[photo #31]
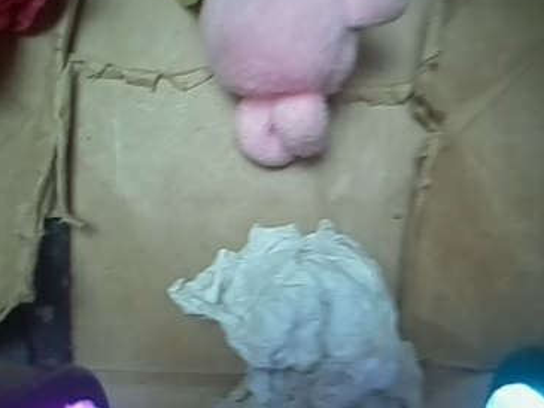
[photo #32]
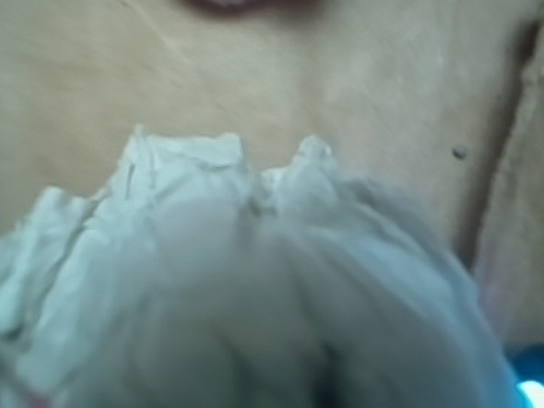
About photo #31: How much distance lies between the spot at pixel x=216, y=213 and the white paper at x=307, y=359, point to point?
0.060 m

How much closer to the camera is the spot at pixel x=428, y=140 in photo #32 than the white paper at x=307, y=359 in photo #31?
0.034 m

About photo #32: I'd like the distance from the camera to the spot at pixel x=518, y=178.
0.072 m

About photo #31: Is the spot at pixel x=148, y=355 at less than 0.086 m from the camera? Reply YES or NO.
NO

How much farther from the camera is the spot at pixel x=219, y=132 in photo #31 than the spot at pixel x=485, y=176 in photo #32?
0.078 m

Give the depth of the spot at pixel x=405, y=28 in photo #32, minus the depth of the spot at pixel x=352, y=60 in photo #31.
-0.053 m

